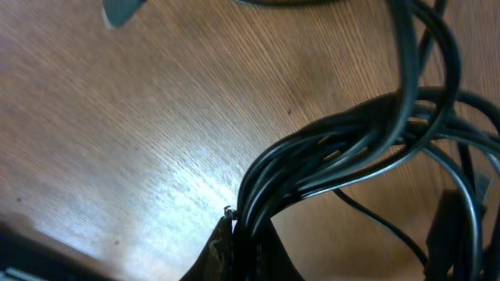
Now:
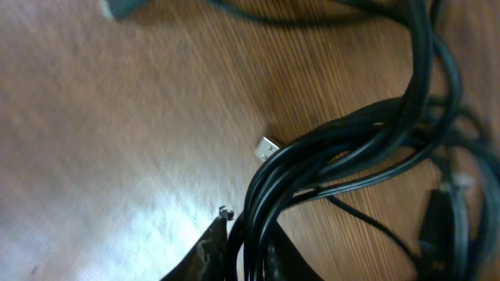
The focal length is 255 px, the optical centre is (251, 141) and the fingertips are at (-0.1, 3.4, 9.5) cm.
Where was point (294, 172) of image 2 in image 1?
[284, 173]
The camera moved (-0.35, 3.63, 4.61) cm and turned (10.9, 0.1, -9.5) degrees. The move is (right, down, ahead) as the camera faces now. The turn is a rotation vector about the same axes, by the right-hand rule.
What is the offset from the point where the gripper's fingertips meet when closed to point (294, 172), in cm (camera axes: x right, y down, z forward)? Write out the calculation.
In image 1: (284, 173)
Lens distortion: small
Corrected for the turn = (284, 173) rotated by (-10.9, -0.1, 9.5) degrees = (275, 229)
Disparity in y = 229 - 172 = 57 px
Pixels from centre = 229 - 141 = 88 px
Depth = (focal length * move down - pixels from centre * move ahead) / disparity = (255 * 3.63 - 88 * 4.61) / 57 = (925.65 - 405.68) / 57 = 519.97 / 57 = 9.1 cm
Right of the camera = (x - centre x) * depth / focal length = (294 - 251) * 9.1 / 255 = 1.5 cm
Down from the camera = (y - centre y) * depth / focal length = (172 - 141) * 9.1 / 255 = 1.1 cm
Offset = (right, down, depth) - fingertips = (1.5, 1.1, 9.1) - (-0.1, 3.4, 9.5) = (1.6, -2.3, -0.4) cm
Between the fingers? no
